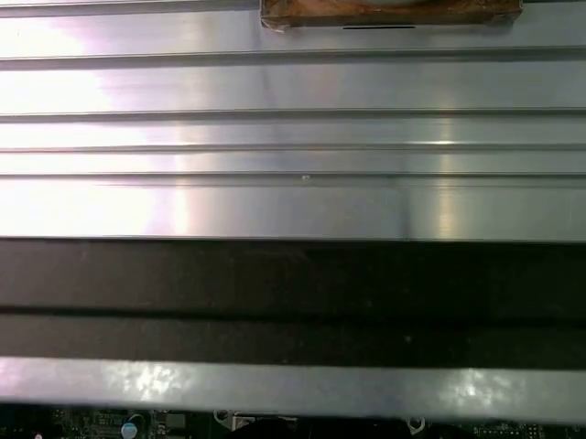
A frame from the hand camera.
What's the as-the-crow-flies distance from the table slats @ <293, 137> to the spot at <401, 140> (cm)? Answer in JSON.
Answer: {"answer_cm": 6.5}
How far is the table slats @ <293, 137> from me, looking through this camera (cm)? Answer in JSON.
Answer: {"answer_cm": 21.9}
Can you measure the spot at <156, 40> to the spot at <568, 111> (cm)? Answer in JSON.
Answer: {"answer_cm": 25.3}
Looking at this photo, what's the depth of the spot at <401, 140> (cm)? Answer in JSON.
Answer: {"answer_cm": 21.7}
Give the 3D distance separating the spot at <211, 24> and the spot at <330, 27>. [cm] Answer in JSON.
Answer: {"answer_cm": 7.3}
